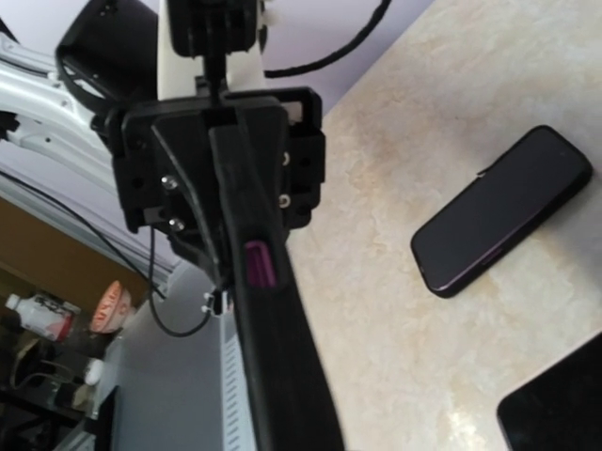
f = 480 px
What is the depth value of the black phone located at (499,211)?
It's about 34.3 cm away.

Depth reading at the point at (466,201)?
Approximately 37.6 cm.

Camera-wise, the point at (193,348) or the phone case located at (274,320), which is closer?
The phone case located at (274,320), by the look of it.

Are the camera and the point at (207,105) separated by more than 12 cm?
Yep

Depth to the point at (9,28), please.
62.4 cm.

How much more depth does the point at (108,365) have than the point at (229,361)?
I'd say 35.2 cm.

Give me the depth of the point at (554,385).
It's 24.5 cm away.

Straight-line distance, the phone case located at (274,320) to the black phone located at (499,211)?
Looks like 30.2 cm.

